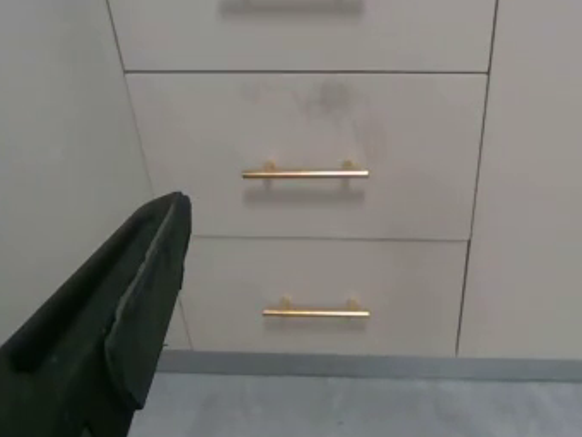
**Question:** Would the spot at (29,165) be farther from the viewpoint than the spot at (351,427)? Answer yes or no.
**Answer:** No

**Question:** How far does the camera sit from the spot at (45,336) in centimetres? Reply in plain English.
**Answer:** Somewhere near 8.8 cm.

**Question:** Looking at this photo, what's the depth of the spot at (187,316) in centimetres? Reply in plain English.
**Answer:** I'd say 85.3 cm.

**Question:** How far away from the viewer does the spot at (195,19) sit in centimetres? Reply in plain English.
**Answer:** That's 57.4 cm.

